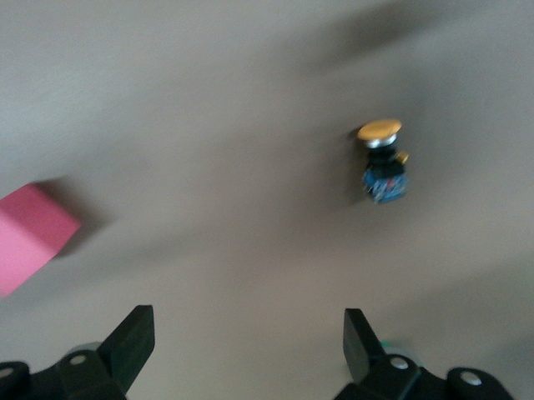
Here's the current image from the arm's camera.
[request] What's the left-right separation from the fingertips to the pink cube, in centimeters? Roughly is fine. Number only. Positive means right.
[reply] -18
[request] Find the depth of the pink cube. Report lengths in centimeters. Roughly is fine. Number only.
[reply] 27
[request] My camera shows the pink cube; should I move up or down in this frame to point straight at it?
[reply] up
